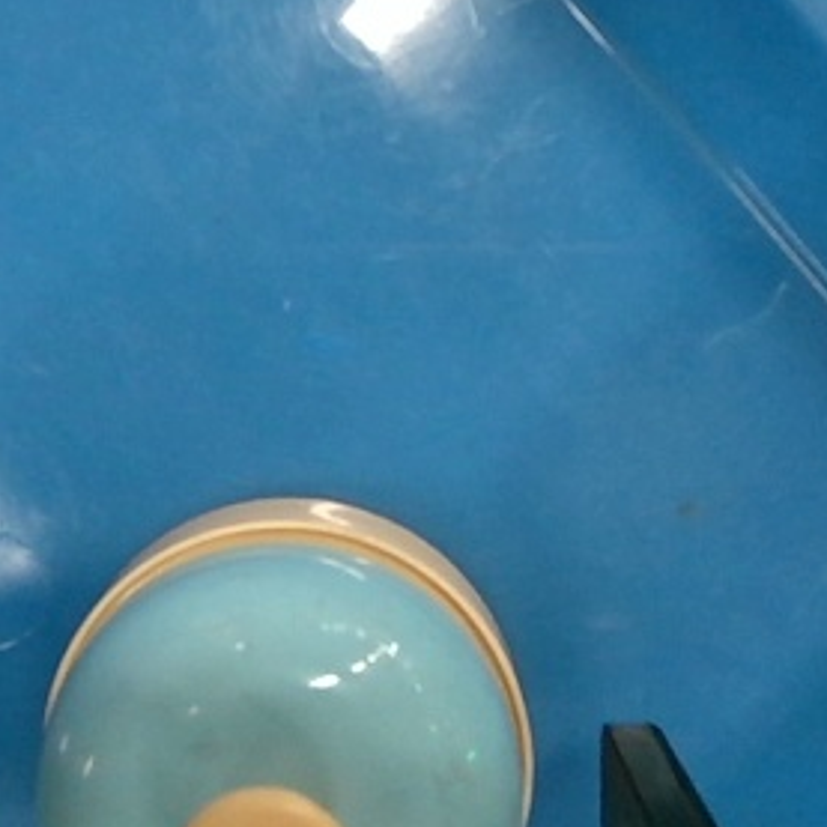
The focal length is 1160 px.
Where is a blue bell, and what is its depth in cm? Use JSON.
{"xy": [288, 795], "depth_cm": 13.3}
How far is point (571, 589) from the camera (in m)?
0.161
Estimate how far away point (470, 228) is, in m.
0.160
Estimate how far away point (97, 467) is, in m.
0.161
